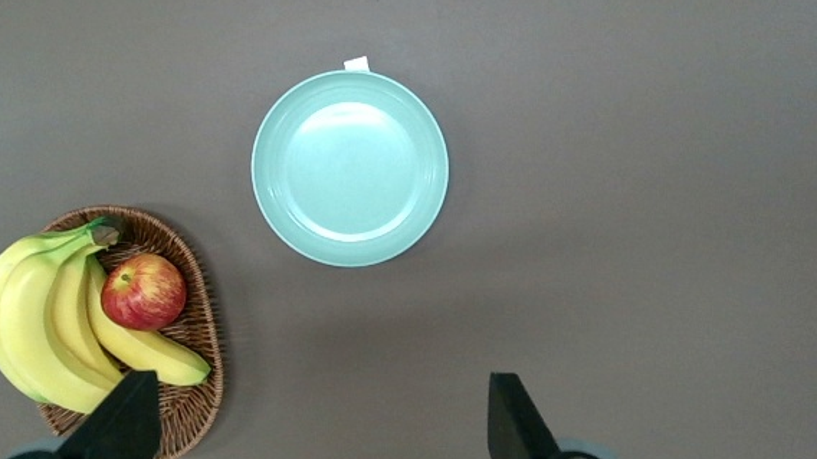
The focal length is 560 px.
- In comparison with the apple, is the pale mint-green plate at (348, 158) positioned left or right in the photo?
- Right.
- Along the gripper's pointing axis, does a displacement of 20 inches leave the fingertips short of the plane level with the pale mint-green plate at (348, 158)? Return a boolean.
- False
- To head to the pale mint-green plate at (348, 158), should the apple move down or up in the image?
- Up.
